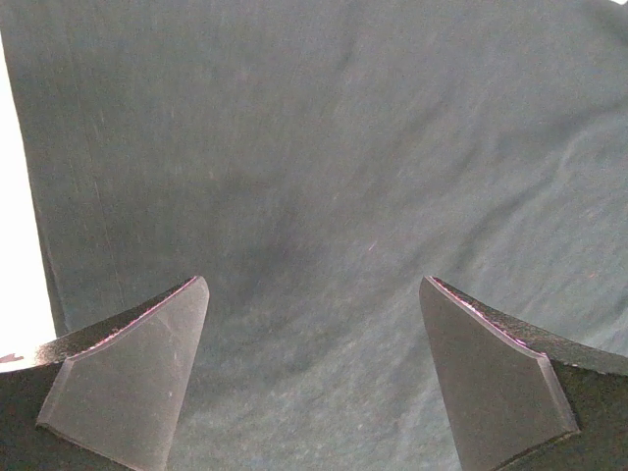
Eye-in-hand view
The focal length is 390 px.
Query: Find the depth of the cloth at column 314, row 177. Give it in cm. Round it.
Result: 18
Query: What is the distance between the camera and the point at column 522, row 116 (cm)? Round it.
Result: 24
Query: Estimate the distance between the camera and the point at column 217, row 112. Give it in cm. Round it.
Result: 16
